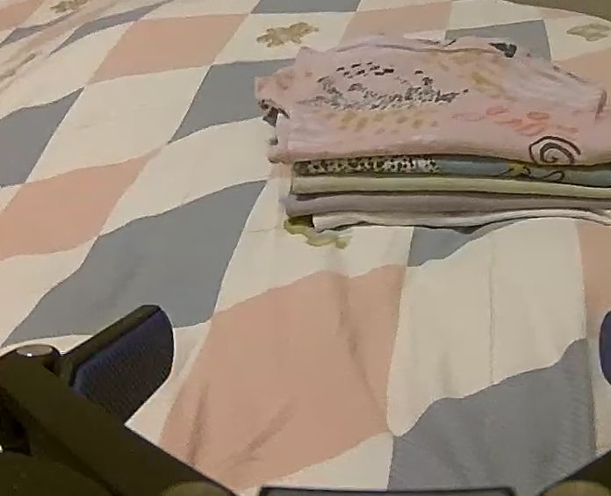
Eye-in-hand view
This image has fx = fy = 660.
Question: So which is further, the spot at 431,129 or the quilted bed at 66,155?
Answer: quilted bed at 66,155

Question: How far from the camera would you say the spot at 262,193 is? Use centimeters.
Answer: 49.1

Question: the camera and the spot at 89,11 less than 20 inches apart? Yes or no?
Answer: No

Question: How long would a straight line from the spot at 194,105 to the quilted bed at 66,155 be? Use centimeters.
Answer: 13.6

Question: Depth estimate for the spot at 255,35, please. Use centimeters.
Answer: 73.1

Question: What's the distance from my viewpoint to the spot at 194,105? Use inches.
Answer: 24.5

